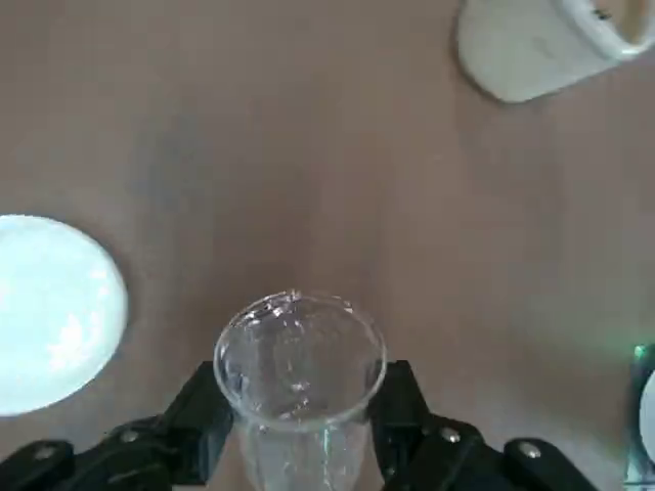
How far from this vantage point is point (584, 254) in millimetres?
494

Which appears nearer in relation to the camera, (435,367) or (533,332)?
(435,367)

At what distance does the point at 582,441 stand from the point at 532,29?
468 mm

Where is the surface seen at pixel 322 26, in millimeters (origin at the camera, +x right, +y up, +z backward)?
(-7, 211, -370)

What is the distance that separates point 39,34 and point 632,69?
68.8cm

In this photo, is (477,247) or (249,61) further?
(477,247)

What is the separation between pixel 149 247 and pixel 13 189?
96 millimetres

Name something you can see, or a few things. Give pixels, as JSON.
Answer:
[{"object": "cup", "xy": [299, 367]}]

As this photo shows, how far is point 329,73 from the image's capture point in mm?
370

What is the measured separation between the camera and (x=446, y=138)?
419 millimetres

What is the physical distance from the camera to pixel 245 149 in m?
0.338

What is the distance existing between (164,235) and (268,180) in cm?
9.7

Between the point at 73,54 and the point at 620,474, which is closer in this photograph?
the point at 73,54

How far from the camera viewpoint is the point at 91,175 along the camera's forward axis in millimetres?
294

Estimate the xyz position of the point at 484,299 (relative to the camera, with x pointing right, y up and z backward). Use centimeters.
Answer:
(16.7, -5.4, -43.0)

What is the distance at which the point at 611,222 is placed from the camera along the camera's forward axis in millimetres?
516

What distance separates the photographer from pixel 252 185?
13.36 inches

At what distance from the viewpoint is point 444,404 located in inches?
15.95
